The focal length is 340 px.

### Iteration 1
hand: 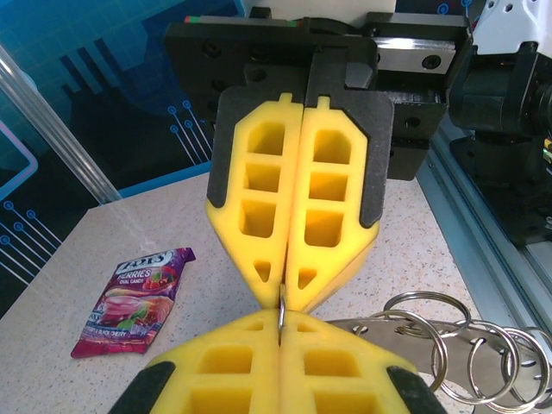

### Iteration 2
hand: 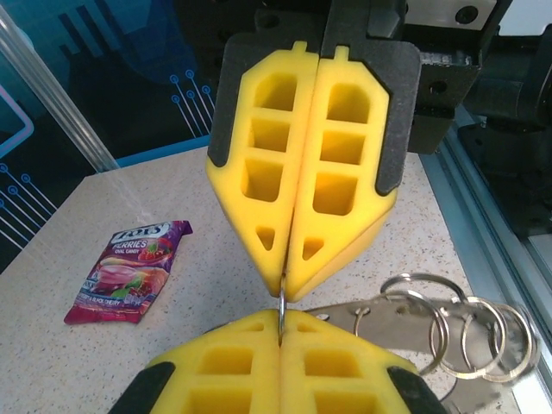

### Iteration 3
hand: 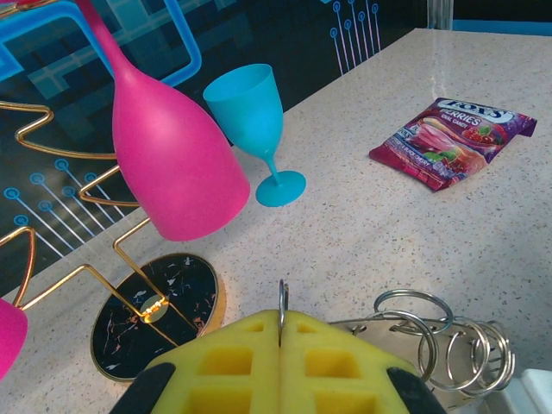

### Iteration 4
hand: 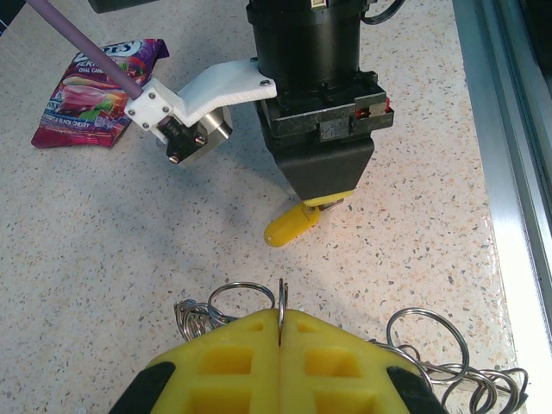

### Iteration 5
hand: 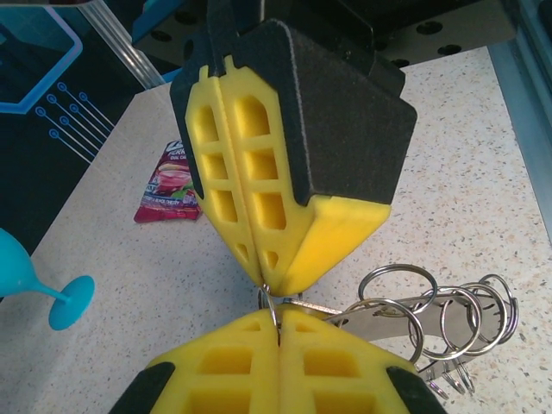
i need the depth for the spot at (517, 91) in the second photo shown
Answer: around 0.287 m
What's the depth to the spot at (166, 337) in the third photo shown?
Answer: around 0.340 m
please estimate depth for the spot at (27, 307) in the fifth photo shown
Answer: around 0.483 m
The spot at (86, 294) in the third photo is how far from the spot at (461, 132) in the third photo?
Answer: around 0.535 m
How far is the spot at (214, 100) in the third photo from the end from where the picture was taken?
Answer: around 0.359 m
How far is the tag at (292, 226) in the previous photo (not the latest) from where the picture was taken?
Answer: around 0.255 m
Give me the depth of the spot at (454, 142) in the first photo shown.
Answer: around 0.464 m
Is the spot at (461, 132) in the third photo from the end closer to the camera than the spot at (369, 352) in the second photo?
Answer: no
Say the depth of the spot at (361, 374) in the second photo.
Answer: around 0.062 m
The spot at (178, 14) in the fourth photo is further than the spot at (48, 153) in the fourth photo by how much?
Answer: around 0.074 m
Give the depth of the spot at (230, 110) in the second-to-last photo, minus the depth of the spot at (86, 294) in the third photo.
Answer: -0.107 m
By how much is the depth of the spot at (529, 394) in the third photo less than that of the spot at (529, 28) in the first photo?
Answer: 0.147 m
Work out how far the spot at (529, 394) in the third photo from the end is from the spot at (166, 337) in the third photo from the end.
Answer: around 0.303 m
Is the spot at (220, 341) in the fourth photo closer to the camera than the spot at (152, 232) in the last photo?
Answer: yes
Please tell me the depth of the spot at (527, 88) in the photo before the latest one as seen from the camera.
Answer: around 0.275 m
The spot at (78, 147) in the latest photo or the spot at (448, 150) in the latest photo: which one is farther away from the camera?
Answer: the spot at (78, 147) in the latest photo
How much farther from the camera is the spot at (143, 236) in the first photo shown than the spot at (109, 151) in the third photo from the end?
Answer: 0.093 m
